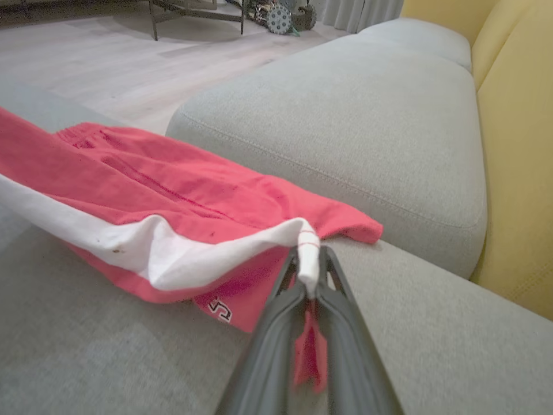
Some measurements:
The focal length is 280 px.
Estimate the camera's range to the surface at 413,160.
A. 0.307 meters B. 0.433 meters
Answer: B
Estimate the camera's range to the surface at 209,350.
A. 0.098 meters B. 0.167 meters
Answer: B
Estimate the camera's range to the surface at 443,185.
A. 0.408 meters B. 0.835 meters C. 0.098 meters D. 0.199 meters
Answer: A
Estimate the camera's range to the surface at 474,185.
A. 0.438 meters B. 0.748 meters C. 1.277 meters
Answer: A
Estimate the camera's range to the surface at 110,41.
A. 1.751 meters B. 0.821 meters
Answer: A
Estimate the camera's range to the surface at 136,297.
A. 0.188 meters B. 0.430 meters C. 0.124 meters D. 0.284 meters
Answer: A
